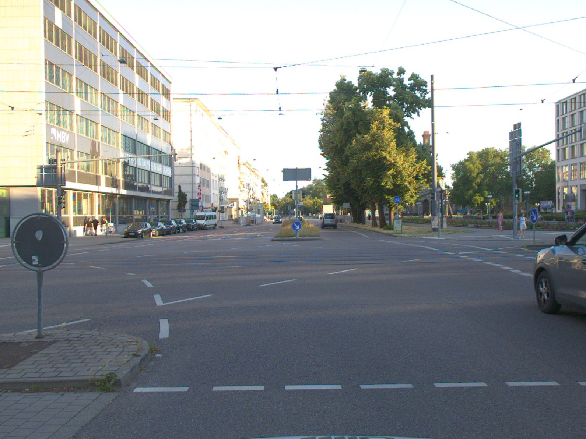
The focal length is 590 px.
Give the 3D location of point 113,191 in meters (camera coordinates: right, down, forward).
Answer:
(-19.68, -2.88, 66.01)

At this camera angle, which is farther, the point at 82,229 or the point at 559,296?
the point at 82,229

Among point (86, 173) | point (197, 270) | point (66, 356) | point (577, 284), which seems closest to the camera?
point (66, 356)

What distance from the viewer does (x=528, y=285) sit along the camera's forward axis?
1250 centimetres

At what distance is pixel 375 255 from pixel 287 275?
21.7 ft

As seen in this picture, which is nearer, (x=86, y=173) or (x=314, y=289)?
(x=314, y=289)

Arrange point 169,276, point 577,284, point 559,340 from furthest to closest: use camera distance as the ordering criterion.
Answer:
point 169,276
point 577,284
point 559,340

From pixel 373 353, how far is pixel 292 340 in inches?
47.2

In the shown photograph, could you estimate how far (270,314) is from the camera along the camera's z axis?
957 centimetres

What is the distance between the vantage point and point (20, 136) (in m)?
48.7

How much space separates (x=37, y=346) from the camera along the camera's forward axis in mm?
7047

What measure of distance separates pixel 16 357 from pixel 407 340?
178 inches

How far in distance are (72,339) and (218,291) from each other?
4996mm

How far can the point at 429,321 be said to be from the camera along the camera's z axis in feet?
28.8

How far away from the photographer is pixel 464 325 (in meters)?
8.57

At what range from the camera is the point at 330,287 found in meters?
12.7

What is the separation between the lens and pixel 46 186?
138ft

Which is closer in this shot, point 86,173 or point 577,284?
point 577,284

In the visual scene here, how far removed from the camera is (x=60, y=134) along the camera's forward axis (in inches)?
2072

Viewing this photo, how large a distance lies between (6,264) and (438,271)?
1559 cm

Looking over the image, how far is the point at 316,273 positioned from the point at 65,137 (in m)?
44.1

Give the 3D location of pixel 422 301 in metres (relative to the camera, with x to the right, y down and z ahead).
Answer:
(2.36, 1.42, 10.72)

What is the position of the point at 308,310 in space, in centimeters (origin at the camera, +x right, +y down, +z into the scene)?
(25, 142, 979)
